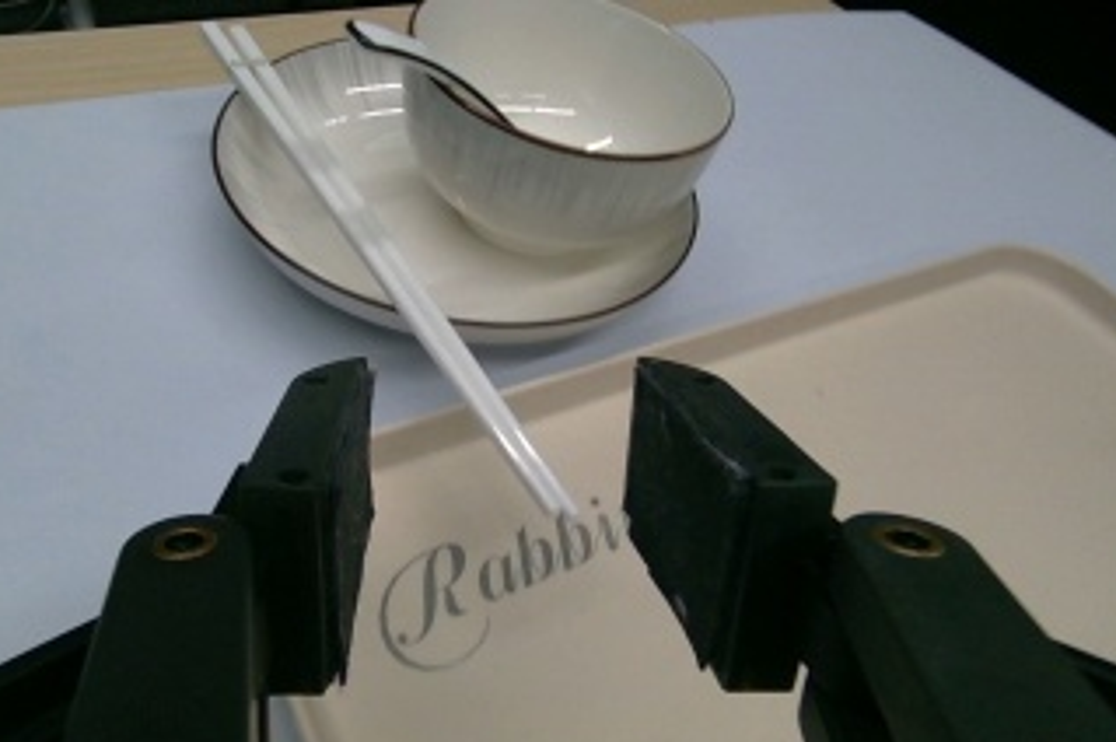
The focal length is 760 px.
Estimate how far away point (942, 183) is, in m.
0.39
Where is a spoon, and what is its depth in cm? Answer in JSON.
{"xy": [376, 36], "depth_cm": 20.9}
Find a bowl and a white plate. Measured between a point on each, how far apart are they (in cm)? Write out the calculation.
Bowl: pixel (606, 89), depth ≈ 30.0 cm
White plate: pixel (516, 299), depth ≈ 27.8 cm
Offset in the image plane ≈ 9.5 cm
Depth offset = 30.0 − 27.8 = 2.2 cm
Total distance = √(offset in the image plane² + depth offset²) = √(9.5² + 2.2²) = 9.8 cm
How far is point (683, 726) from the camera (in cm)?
19.4
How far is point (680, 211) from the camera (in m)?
0.29
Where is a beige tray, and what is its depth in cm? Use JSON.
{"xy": [974, 383], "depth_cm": 29.6}
